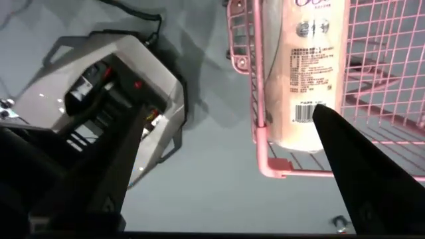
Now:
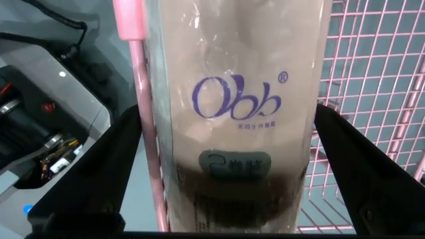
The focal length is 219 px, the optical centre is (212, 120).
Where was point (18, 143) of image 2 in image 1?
[115, 115]
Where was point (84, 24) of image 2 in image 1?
[159, 16]
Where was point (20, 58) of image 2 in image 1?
[119, 47]
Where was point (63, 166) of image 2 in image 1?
[145, 135]
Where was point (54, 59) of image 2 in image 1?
[142, 45]
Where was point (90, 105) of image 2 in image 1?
[168, 80]
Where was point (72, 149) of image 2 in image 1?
[150, 121]
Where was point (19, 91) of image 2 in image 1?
[116, 73]
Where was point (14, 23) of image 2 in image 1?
[105, 23]
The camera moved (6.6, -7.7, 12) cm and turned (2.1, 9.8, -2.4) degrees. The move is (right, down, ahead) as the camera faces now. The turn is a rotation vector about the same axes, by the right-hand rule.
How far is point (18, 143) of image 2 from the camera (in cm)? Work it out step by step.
Same point in image 1: (115, 115)
Lens distortion: small
With the camera's turn undone = (115, 115) rotated by (-2.1, -9.8, 2.4) degrees = (66, 118)
Shift in x = 66 - 18 = 48 px
Pixels from centre = 66 - 212 = -146 px
Depth = (focal length * move right - pixels from centre * move ahead) / shift = (219 * 6.6 - (-146) * 12) / 48 = (1445.4 - (-1752)) / 48 = 3197.4 / 48 = 66.6 cm
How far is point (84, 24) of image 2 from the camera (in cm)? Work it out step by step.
Same point in image 1: (159, 16)
Lens distortion: small
With the camera's turn undone = (159, 16) rotated by (-2.1, -9.8, 2.4) degrees = (123, 17)
Shift in x = 123 - 84 = 39 px
Pixels from centre = 123 - 212 = -89 px
Depth = (focal length * move right - pixels from centre * move ahead) / shift = (219 * 6.6 - (-89) * 12) / 39 = (1445.4 - (-1068)) / 39 = 2513.4 / 39 = 64.4 cm
